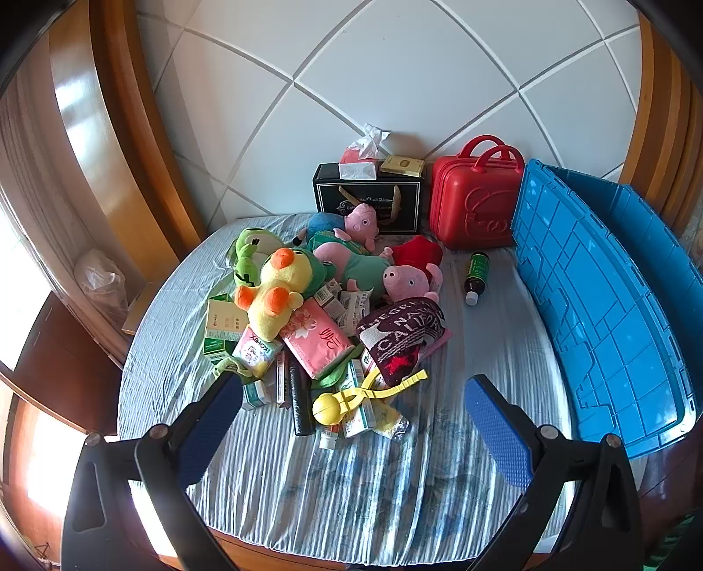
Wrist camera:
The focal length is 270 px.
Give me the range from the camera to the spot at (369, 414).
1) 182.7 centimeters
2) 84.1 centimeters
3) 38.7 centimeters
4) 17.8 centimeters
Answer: 3
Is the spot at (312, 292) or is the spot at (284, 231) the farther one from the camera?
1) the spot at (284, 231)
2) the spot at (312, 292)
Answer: 1
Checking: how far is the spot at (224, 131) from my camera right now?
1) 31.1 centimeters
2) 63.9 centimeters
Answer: 2
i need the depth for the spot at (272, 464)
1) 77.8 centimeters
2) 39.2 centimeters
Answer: 2
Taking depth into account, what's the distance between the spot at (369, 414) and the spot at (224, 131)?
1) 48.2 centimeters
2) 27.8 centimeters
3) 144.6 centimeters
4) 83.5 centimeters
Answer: 4
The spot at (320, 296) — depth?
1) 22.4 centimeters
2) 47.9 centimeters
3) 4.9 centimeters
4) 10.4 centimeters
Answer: 2
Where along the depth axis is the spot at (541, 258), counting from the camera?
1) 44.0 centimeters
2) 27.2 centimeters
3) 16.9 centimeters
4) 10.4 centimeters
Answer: 1
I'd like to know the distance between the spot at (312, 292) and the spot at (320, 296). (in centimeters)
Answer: 1.6 centimeters
